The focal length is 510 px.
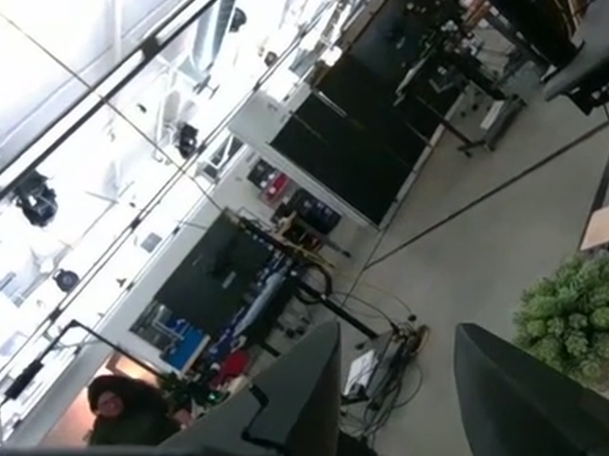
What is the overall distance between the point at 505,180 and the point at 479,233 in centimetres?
48.5

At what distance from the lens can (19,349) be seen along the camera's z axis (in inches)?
170.94

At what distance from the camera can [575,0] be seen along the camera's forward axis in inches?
37.38

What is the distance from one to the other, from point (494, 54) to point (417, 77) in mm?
851

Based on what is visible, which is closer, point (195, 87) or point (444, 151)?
point (195, 87)

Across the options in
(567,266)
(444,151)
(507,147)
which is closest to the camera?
(567,266)

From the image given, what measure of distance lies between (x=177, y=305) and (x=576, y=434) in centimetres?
319.5

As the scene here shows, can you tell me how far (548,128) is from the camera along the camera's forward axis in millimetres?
3513

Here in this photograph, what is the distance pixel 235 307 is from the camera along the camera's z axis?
3.18m

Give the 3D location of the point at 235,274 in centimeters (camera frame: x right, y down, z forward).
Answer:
(-42.4, 29.3, 322.8)

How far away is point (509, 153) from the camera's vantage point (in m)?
3.88

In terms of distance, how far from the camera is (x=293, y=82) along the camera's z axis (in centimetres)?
502.3

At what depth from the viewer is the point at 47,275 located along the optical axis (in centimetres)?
457.3

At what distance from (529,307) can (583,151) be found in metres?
2.80

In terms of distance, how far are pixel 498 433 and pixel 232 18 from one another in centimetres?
520.1

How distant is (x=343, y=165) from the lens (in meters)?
5.24

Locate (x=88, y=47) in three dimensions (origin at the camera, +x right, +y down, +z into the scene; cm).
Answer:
(-156.0, -131.0, 393.1)

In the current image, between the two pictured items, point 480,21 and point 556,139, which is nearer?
point 556,139

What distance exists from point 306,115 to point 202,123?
1.02 m

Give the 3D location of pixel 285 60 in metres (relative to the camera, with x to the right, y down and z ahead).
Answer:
(-0.167, -1.596, 4.988)

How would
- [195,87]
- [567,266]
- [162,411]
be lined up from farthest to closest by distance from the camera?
1. [195,87]
2. [162,411]
3. [567,266]

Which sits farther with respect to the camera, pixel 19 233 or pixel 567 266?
pixel 19 233

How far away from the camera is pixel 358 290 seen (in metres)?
4.79
